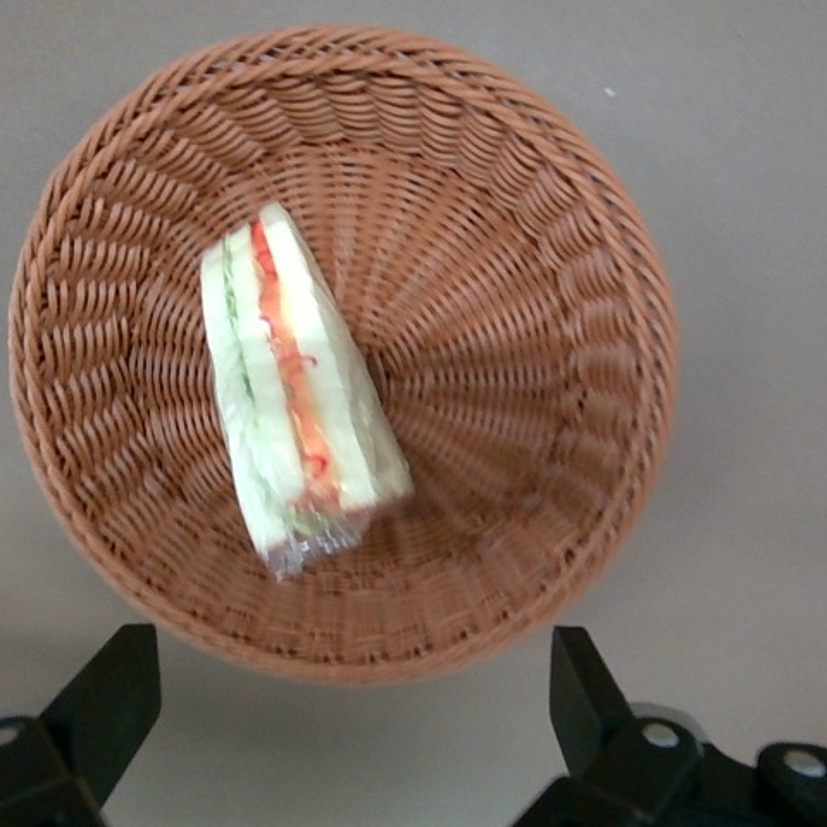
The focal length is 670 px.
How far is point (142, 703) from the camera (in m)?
0.141
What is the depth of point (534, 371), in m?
0.331
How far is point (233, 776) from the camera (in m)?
0.415
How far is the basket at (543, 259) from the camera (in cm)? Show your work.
Actual span ≈ 28.9 cm
Edges: (9, 354), (674, 354)
Span in pixels = 674 - 9 = 665 px
Depth = focal length · actual span / span in pixels = 670 · 28.9 / 665 = 29.1 cm
